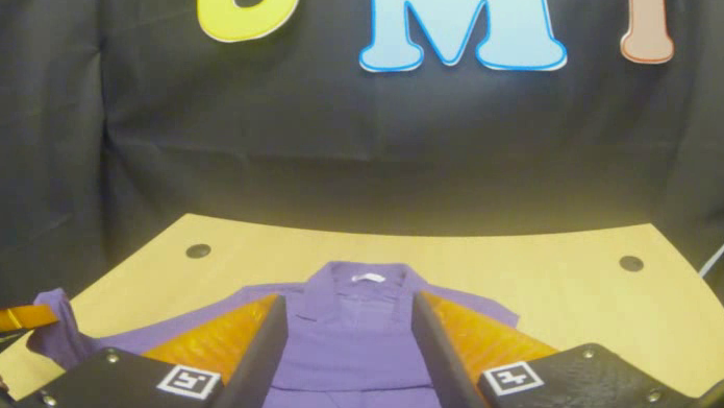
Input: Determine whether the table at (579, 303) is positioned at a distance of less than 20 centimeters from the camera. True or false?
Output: False.
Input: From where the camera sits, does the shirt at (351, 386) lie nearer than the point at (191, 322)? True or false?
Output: True.
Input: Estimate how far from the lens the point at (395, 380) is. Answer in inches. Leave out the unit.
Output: 12.6
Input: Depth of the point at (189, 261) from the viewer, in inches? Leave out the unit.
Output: 23.0
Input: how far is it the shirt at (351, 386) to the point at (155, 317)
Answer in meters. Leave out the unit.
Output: 0.333
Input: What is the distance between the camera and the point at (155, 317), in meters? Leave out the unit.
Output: 0.432
